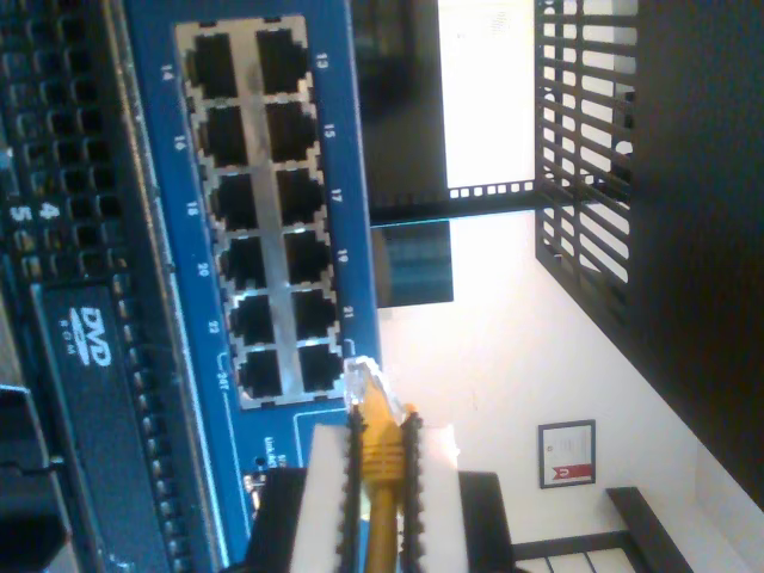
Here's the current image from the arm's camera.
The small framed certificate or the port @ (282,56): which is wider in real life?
small framed certificate

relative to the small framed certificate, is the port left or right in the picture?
left

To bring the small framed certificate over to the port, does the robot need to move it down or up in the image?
up

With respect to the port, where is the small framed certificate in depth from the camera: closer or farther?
farther

